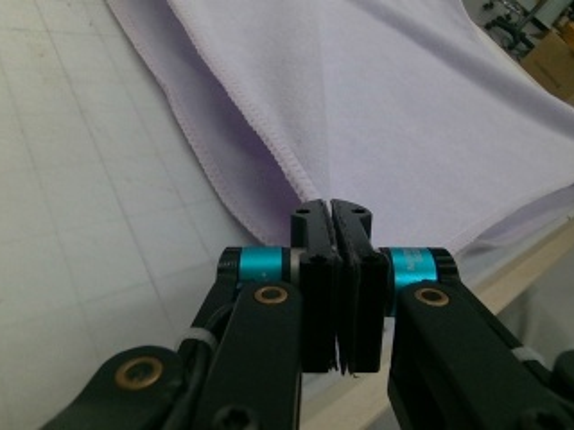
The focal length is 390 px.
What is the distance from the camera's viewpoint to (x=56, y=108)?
14.0cm

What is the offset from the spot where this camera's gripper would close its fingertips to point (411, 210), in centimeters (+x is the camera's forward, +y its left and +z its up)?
(7.0, -4.8, 1.0)

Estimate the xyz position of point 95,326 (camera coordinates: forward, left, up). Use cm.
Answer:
(10.4, 5.1, -3.0)

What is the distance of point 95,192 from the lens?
12.7 centimetres

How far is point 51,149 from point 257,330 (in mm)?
108

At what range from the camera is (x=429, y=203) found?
0.193m

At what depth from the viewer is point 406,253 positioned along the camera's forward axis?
3.27 inches

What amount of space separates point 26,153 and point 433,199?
0.174 m

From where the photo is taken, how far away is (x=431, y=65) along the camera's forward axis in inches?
12.39

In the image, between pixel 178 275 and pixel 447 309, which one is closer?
pixel 447 309

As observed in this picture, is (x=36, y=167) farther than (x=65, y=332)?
Yes

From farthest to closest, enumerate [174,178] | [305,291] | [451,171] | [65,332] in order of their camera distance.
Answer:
1. [451,171]
2. [174,178]
3. [65,332]
4. [305,291]

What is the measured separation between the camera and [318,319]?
0.080 metres

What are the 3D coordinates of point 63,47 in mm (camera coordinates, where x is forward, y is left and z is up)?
(159, 91, 69)

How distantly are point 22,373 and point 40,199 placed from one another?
0.051 metres

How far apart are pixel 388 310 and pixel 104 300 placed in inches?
3.06

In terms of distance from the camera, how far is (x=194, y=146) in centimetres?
15.5

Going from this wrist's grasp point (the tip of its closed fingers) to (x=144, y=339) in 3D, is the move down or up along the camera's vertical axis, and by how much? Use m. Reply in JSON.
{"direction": "down", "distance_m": 0.027}

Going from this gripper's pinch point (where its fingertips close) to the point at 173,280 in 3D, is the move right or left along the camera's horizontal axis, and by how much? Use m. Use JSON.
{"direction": "left", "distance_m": 0.046}

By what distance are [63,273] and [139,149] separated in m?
0.055

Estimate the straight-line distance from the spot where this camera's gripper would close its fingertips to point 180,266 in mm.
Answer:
47

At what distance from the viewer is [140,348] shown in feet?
0.191

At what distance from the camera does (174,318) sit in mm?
115

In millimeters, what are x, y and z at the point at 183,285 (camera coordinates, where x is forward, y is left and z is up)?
(121, 32, -22)

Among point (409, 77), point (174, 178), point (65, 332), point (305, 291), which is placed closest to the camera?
point (305, 291)

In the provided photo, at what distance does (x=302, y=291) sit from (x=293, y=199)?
0.234ft

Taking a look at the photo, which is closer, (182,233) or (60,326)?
(60,326)
